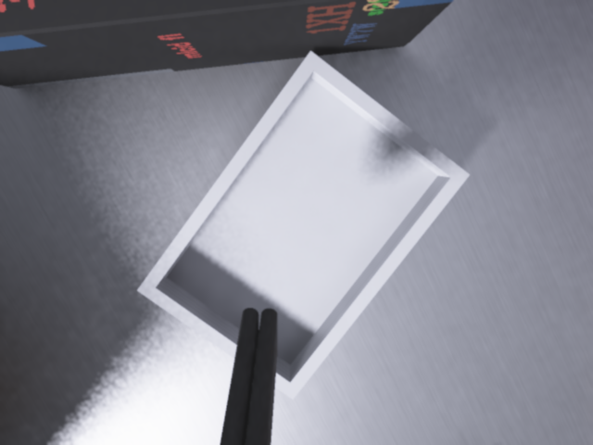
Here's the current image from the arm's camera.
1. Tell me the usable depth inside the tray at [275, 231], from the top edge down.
16 mm
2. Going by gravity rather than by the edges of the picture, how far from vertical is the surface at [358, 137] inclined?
90 deg
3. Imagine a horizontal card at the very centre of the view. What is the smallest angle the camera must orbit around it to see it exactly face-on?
8 deg
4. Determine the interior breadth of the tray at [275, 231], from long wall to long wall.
61 mm
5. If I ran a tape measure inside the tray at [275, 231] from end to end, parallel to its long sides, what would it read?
95 mm
